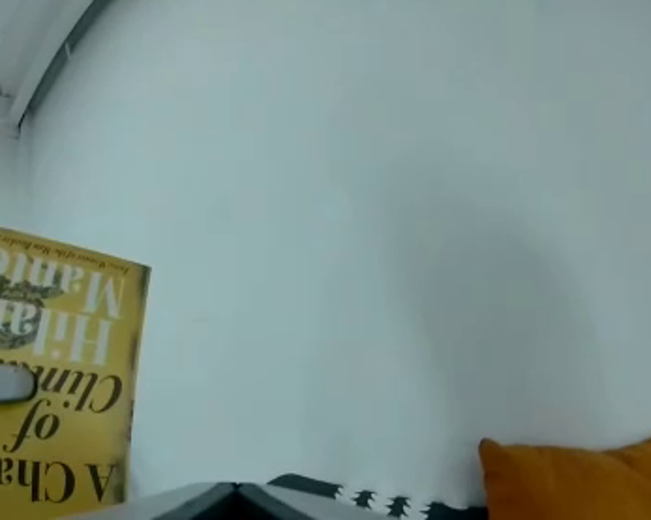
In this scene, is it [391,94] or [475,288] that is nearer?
[475,288]

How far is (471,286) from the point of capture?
0.45 m

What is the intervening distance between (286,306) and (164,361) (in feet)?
1.37

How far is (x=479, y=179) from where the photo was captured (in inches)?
18.12

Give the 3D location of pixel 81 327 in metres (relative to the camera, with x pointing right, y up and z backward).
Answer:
(-0.239, -0.055, -0.208)

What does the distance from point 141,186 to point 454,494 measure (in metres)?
1.07

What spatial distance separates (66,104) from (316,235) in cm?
158.8

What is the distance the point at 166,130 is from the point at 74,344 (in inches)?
29.14

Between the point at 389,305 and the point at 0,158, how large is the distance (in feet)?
8.02

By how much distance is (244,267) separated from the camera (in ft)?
1.95

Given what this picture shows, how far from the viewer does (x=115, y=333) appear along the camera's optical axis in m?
0.24

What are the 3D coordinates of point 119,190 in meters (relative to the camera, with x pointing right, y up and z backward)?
(-0.656, 0.272, -0.797)

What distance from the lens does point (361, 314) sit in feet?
1.64

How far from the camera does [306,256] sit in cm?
54.9

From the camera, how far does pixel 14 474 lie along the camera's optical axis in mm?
96

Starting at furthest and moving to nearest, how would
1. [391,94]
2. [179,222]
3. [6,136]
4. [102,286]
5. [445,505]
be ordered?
1. [6,136]
2. [179,222]
3. [391,94]
4. [445,505]
5. [102,286]

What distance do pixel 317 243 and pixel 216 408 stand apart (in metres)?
0.45

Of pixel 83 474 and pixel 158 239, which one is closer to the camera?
pixel 83 474

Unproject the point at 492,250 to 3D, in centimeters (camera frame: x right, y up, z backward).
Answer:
(25.7, 2.4, -44.3)

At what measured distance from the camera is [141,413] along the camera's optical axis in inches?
26.58

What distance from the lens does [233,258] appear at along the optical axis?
0.61 meters

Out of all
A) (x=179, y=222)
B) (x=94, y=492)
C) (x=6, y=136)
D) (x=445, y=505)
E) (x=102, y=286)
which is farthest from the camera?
(x=6, y=136)

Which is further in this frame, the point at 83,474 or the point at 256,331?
the point at 256,331
